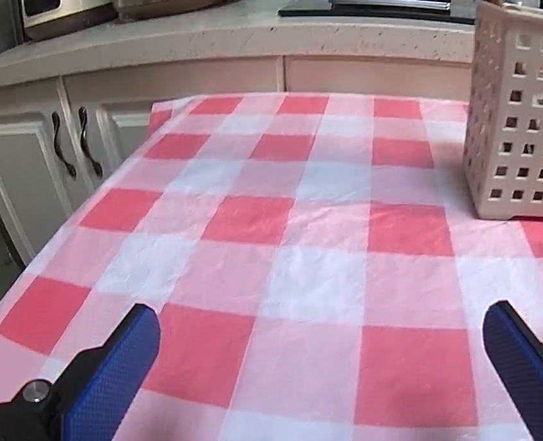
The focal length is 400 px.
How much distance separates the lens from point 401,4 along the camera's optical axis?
0.557 metres

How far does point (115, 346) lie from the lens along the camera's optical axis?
0.093 meters

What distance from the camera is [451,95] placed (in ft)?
1.464

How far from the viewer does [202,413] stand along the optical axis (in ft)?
0.542

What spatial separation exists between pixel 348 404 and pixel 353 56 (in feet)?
1.338

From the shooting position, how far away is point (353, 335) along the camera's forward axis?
19.3 centimetres

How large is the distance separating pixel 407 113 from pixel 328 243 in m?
0.248

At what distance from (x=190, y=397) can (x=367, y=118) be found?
0.344m

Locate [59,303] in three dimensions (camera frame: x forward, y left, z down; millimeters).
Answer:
(227, 138, 55)

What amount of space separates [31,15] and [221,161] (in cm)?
74.8

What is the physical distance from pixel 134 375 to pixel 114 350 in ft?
0.046

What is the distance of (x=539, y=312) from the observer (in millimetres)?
182

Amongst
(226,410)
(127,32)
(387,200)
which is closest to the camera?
(226,410)

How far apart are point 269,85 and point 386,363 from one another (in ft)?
1.363

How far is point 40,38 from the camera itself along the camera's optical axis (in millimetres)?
753

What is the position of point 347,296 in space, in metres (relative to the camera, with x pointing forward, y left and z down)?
(0.214, -0.041, 0.043)

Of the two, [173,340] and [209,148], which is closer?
[173,340]

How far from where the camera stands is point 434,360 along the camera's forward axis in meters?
0.172

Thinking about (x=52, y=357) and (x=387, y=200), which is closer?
(x=52, y=357)

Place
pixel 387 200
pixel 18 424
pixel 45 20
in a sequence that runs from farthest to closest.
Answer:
pixel 45 20 > pixel 387 200 > pixel 18 424

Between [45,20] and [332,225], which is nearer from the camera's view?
[332,225]

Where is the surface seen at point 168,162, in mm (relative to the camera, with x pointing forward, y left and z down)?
(372, 100, -55)

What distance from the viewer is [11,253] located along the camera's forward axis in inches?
41.39
